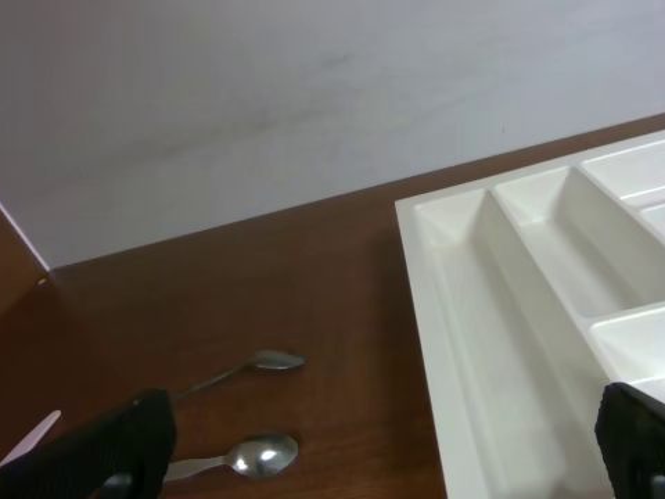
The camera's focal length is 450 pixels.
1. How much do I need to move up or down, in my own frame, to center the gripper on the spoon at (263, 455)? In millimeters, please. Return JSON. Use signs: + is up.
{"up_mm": -167}
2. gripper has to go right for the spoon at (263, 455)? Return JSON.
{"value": false}
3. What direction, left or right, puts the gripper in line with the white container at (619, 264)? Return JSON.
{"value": "right"}
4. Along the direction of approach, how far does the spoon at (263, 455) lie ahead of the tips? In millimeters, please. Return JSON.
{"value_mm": 125}
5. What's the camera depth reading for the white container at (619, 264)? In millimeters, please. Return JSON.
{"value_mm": 355}
